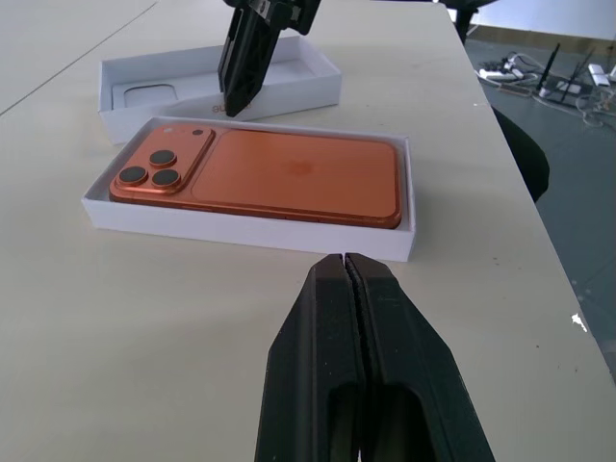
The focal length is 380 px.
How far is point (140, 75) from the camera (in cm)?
33.7
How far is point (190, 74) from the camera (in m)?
0.35
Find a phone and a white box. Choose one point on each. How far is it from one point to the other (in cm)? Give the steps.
Phone: pixel (189, 166), depth ≈ 21.1 cm
White box: pixel (386, 244), depth ≈ 18.8 cm
Gap across the image ≈ 11.4 cm
Depth gap = 21.1 - 18.8 = 2.3 cm
Straight-line distance = sqrt(gap across the image^2 + depth gap^2) = sqrt(11.4^2 + 2.3^2) = 11.6 cm
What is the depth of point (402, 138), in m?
0.24
